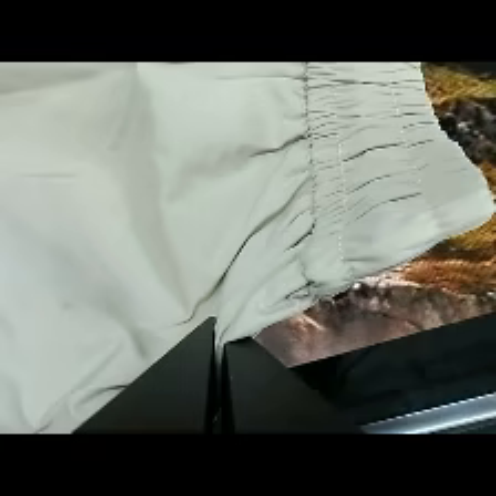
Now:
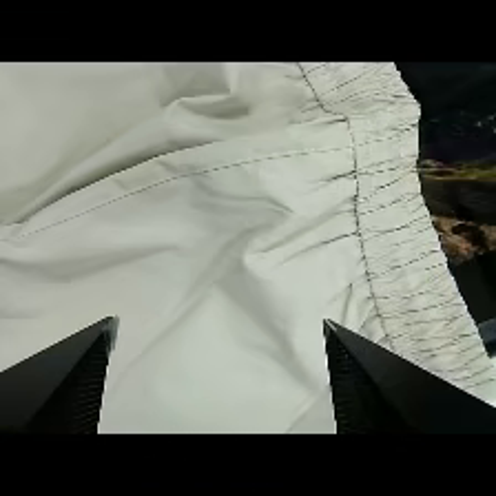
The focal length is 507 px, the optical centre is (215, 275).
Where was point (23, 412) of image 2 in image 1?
on the gripper
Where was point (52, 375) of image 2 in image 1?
on the gripper
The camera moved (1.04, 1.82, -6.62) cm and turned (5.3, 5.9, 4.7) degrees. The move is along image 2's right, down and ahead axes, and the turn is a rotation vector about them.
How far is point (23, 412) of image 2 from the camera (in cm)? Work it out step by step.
Same point in image 1: it moves with the camera, so can't triangulate
Depth by eye ≈ 7.0 cm
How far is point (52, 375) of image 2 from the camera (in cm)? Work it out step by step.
Same point in image 1: it moves with the camera, so can't triangulate
Depth by eye ≈ 8.2 cm
